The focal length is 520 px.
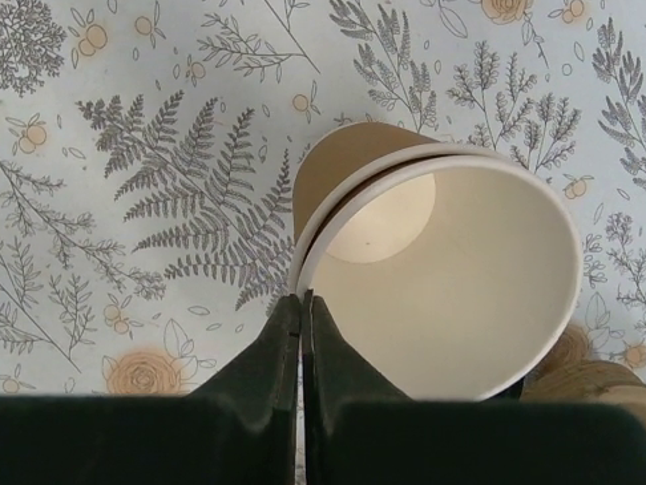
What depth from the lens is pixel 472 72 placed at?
287 millimetres

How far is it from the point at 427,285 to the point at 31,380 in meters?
0.24

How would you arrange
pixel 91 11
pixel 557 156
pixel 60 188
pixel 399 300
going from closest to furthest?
1. pixel 399 300
2. pixel 91 11
3. pixel 60 188
4. pixel 557 156

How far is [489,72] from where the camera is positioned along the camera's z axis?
0.948ft

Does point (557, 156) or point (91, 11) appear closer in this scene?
point (91, 11)

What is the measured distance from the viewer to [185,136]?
277mm

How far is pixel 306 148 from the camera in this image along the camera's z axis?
11.29 inches

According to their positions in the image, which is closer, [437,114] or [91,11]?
[91,11]

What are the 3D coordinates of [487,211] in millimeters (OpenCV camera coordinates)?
(57, -11, 182)

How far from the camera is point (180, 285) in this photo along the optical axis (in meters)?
0.30

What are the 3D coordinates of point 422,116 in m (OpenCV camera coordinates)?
(0.055, -0.070, 0.290)

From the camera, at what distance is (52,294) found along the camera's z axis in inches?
11.42

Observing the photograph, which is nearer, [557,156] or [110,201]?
[110,201]

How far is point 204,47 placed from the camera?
10.47 inches

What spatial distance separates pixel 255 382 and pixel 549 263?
113 millimetres

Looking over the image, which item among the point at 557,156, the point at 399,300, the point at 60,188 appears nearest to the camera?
the point at 399,300

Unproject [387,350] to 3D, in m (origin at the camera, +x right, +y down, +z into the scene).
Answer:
(0.022, 0.037, 0.179)

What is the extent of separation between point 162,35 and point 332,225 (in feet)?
0.60

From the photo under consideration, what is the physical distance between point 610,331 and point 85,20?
0.36 meters

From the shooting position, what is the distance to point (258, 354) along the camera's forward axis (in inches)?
3.89

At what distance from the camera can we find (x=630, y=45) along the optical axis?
0.968 ft

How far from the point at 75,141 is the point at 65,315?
100 millimetres

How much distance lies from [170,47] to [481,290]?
0.638ft
